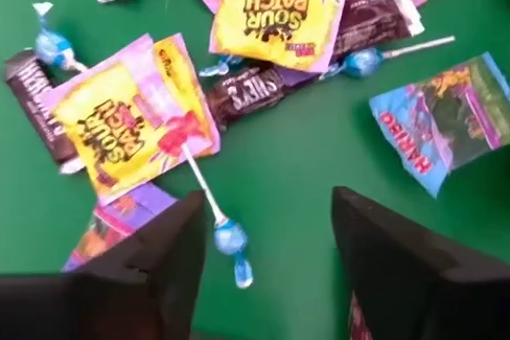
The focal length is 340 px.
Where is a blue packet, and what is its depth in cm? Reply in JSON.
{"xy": [445, 120], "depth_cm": 21.7}
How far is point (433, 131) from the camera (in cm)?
21.7
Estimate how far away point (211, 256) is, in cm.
22.6
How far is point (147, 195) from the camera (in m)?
0.217
